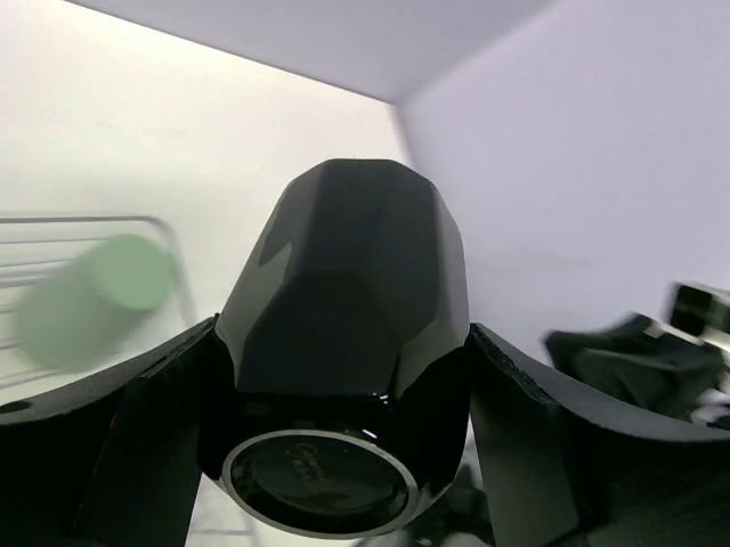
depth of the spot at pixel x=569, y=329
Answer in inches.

32.7 in

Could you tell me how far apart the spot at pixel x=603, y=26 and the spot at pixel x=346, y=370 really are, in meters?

0.877 m

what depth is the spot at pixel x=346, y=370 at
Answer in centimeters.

9.9 cm

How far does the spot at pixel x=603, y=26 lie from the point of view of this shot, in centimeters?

74.0 cm

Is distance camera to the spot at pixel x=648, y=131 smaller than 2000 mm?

yep

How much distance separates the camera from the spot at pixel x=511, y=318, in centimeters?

89.5 cm

